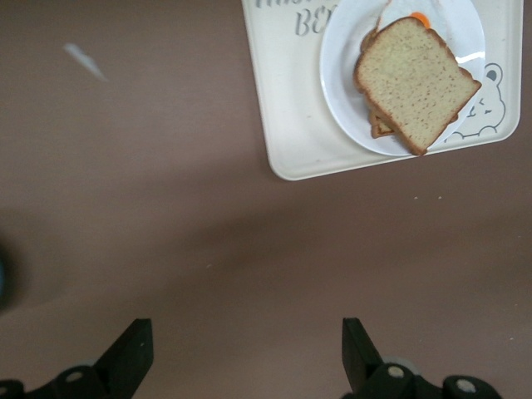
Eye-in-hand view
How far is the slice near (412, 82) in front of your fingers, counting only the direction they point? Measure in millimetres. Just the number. 235
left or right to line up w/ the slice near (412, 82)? right
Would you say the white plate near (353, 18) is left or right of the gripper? right
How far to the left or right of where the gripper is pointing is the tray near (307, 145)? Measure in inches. 2.5 to the right
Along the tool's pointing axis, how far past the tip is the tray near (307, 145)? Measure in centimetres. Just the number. 28.3
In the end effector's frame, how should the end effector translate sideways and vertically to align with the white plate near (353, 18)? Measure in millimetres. 119 to the right, 277 up
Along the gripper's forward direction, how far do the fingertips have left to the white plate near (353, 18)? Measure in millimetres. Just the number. 273
